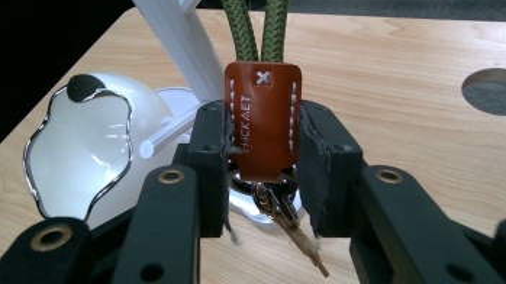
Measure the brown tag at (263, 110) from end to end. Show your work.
Real span ~ 3.4 cm
Edges: (263, 63), (263, 181)
Span in the image = 181 - 63 = 118 px
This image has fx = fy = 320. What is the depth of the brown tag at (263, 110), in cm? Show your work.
Distance from the camera = focal length * real span / span in the image = 320 * 3.4 / 118 = 9.2 cm
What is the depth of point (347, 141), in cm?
7.7
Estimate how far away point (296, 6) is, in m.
1.46
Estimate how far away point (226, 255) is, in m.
0.25
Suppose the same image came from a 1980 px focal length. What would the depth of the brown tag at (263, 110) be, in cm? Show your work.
Distance from the camera = focal length * real span / span in the image = 1980 * 3.4 / 118 = 57.1 cm
